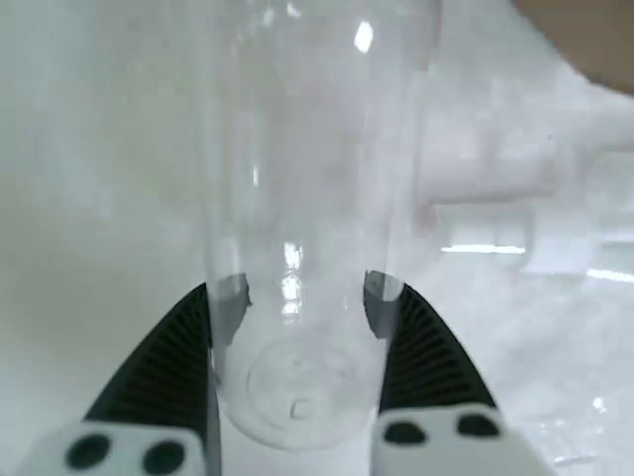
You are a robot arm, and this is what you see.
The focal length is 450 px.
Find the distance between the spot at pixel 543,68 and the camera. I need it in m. 0.123
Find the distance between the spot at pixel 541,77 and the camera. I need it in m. 0.124
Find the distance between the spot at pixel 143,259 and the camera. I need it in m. 0.145
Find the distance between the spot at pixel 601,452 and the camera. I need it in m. 0.178
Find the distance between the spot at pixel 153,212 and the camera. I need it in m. 0.140
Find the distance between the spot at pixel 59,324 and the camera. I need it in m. 0.157
